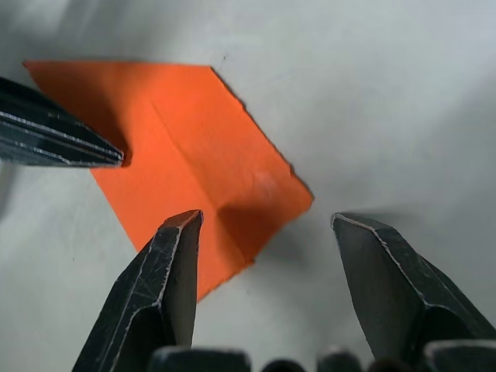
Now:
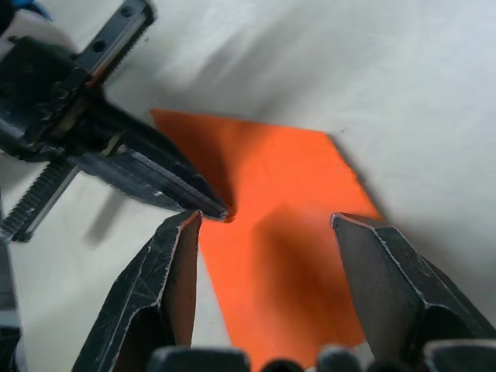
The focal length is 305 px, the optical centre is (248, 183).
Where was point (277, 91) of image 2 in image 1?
[153, 24]
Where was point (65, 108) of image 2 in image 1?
out of view
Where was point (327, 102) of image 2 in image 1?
[203, 31]
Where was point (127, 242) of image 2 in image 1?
[30, 212]
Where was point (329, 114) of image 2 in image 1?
[207, 43]
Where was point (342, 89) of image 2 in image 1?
[217, 14]
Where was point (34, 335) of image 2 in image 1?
out of view
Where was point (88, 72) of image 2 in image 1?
out of view
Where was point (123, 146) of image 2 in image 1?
out of view
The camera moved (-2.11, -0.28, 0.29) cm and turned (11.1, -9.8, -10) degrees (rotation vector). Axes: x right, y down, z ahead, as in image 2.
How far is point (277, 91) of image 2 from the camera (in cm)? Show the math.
Match in image 1: (153, 24)
Lens distortion: small
Corrected for the turn = (153, 24) rotated by (-11.1, 9.8, 10) degrees = (234, 88)
Shift in x = 234 - 277 = -43 px
Pixels from centre = 234 - 248 = -14 px
Depth = (focal length * move right - pixels from centre * move ahead) / shift = (305 * (-2.11) - (-14) * 0.29) / (-43) = (-643.55 - (-4.06)) / (-43) = -639.49 / (-43) = 14.9 cm
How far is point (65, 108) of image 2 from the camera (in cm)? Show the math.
Match in image 1: out of view, so can't triangulate
Depth ~ 11.4 cm
